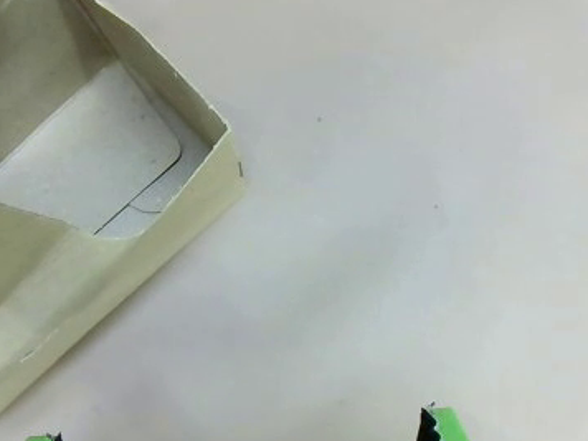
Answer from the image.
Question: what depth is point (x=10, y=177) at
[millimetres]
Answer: It's roughly 245 mm from the lens.

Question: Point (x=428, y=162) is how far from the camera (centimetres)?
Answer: Estimated at 24.7 cm.

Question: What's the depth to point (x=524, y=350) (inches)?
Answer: 9.2 in, roughly.

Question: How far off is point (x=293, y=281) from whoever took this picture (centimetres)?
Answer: Roughly 23.8 cm.

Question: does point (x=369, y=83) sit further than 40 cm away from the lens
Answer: no

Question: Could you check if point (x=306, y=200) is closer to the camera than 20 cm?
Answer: no

